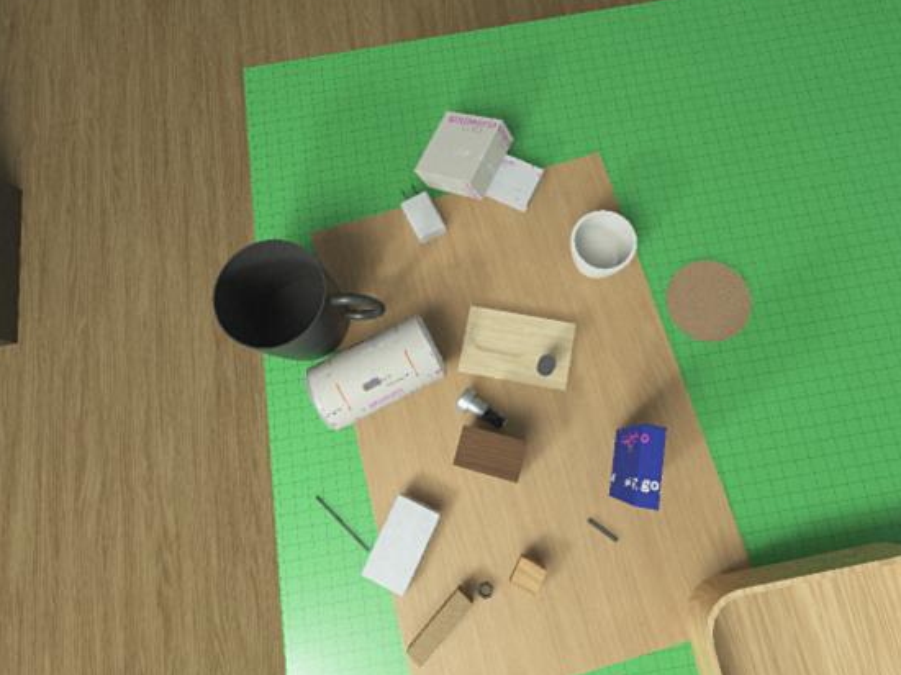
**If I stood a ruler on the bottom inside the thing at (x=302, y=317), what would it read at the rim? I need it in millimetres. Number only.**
105

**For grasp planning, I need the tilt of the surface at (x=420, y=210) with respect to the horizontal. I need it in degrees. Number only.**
0

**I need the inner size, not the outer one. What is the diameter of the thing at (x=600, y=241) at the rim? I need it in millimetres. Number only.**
57

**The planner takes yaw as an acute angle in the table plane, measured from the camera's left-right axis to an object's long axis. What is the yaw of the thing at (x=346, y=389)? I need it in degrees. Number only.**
26

